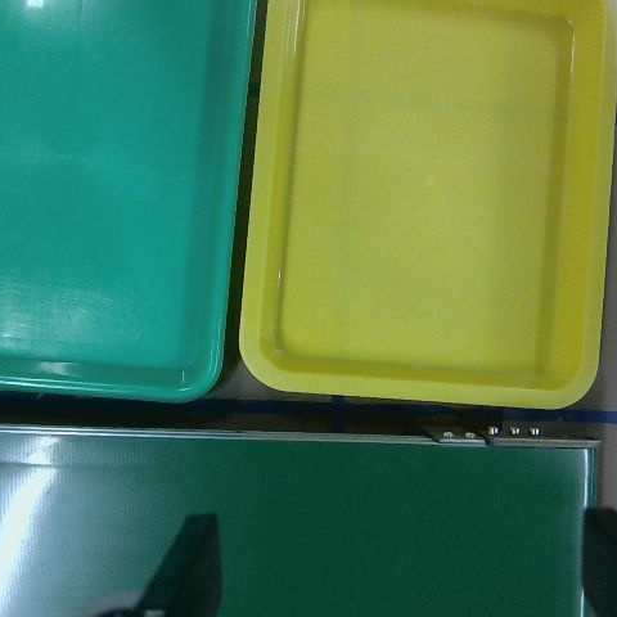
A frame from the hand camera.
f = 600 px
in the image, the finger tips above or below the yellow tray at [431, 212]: below
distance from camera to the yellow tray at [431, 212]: 45.9 centimetres
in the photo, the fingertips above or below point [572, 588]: above
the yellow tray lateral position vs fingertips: right by 4.8 centimetres
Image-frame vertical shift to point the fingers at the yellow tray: up
